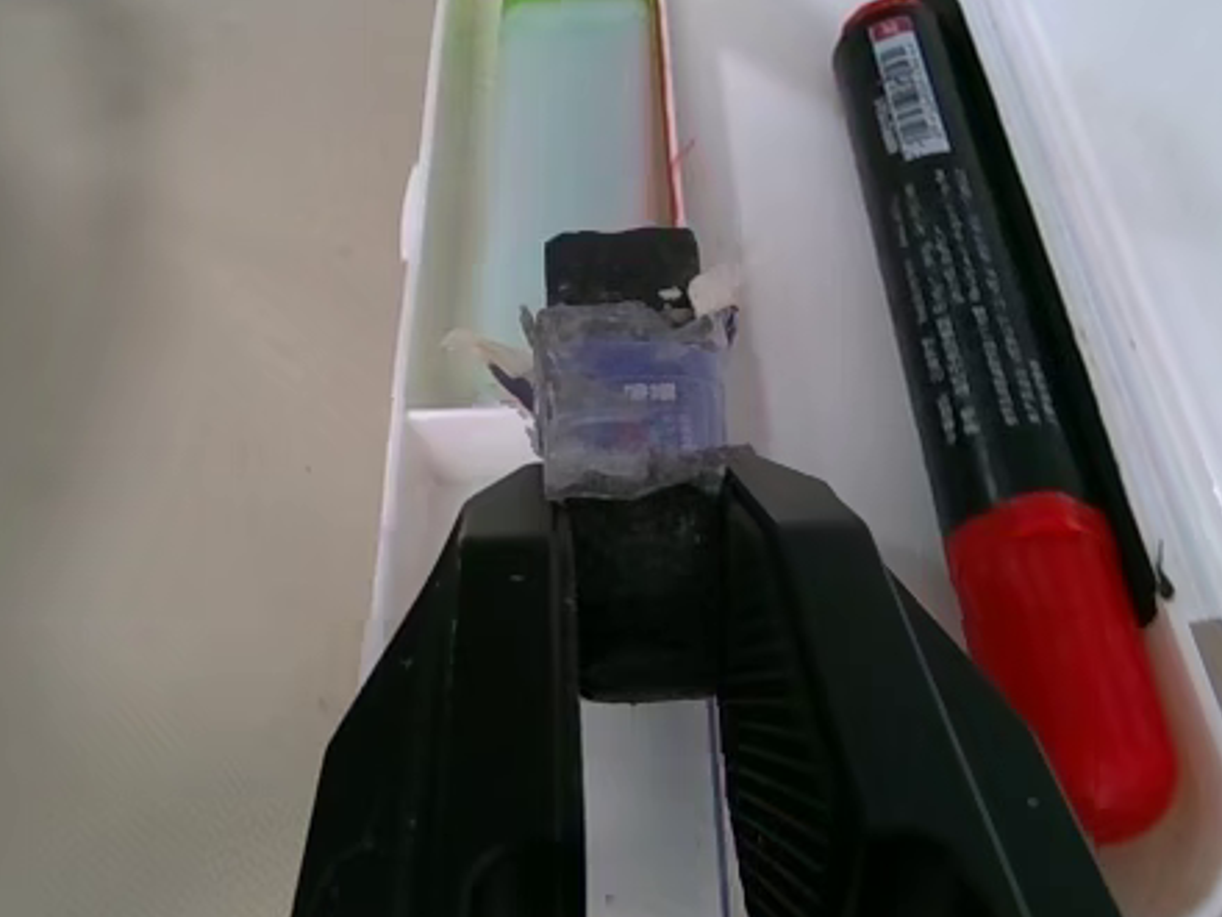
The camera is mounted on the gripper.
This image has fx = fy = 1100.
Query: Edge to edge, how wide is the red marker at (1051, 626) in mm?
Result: 17 mm
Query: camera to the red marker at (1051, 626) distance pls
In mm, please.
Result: 123 mm
